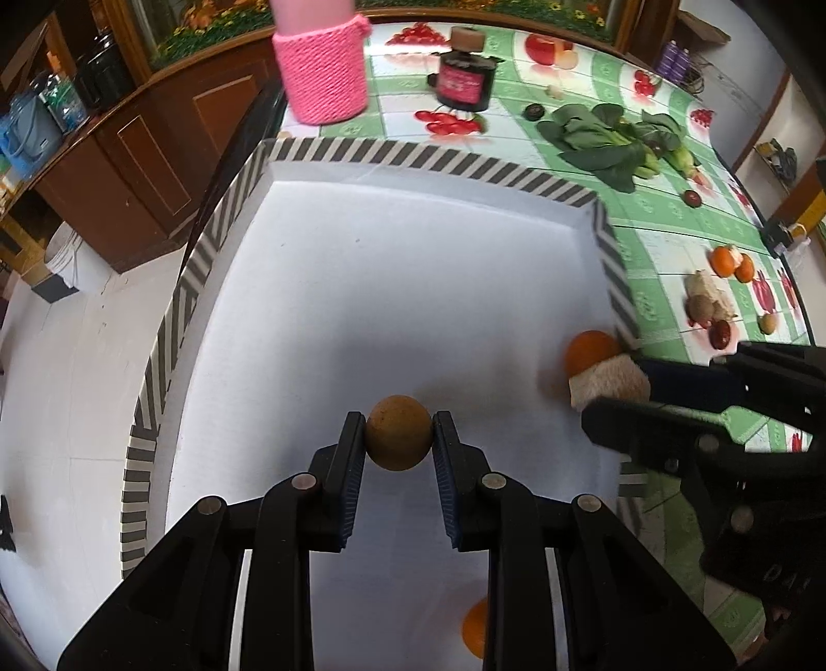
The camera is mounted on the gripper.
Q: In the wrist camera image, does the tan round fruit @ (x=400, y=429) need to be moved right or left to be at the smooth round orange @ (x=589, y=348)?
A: Right.
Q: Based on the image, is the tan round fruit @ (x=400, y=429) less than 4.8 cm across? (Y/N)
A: Y.
